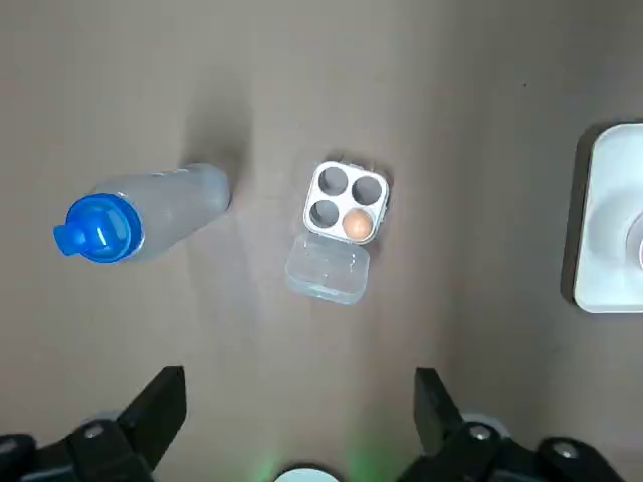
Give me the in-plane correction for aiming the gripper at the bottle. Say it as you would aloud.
left seventeen centimetres, up five centimetres

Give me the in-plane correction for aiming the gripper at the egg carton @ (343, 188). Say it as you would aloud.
right three centimetres, up eight centimetres

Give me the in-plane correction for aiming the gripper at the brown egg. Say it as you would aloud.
right five centimetres, up three centimetres

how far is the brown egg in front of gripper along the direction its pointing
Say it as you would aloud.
thirty-seven centimetres

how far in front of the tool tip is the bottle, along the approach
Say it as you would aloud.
twenty centimetres

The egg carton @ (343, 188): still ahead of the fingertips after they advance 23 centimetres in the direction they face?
yes

